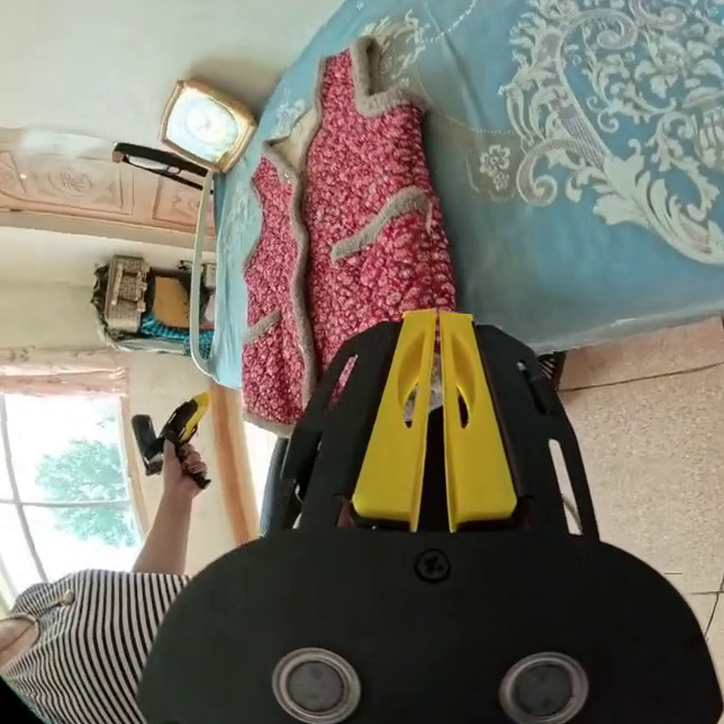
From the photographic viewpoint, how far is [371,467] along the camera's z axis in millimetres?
71

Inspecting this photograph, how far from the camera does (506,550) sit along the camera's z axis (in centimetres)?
4.7

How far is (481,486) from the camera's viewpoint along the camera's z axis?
0.209 feet

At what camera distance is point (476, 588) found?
0.143ft

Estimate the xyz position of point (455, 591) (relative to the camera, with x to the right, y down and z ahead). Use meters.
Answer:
(0.013, 0.039, 0.044)

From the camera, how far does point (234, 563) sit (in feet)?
0.173

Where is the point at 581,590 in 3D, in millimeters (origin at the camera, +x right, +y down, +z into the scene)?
(34, 41, 38)

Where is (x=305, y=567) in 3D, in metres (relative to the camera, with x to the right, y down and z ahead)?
(-0.012, 0.037, 0.051)

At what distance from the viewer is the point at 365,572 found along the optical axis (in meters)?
0.049

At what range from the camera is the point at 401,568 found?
0.049 metres

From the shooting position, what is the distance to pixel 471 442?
0.071 metres

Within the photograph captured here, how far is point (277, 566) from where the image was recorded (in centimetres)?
5.2
